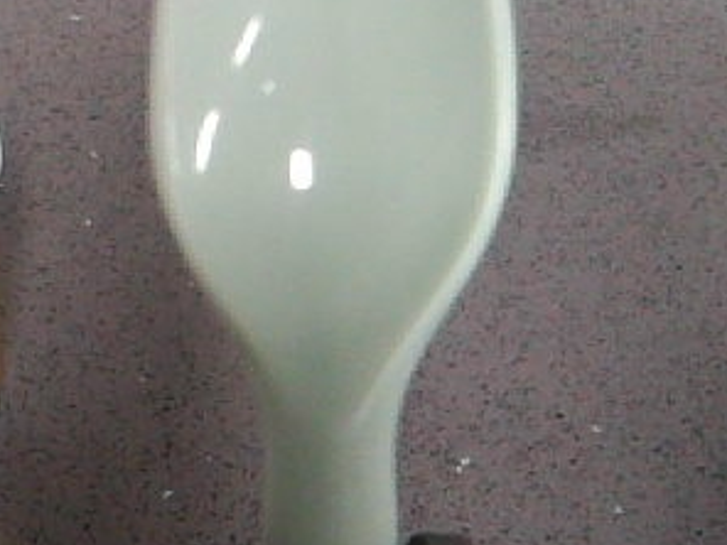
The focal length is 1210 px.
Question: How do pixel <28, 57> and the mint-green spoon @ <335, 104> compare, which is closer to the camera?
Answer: mint-green spoon @ <335, 104>

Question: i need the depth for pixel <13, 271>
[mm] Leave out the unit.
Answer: 471

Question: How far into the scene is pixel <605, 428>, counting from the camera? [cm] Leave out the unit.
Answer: 46.6

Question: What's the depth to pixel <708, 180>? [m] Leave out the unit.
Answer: 0.551

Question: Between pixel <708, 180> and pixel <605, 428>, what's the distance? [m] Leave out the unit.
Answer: 0.144

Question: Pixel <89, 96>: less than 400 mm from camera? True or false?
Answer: false

